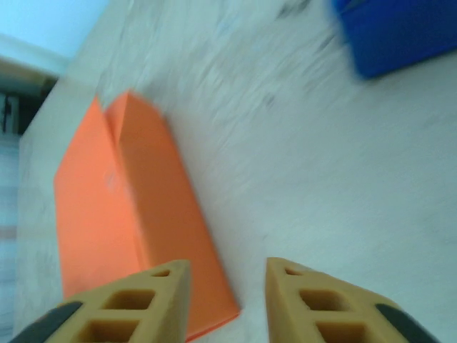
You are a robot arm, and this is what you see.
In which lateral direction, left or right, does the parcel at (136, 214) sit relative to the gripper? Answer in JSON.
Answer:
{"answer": "left"}
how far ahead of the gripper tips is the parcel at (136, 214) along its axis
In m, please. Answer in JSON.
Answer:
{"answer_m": 0.10}
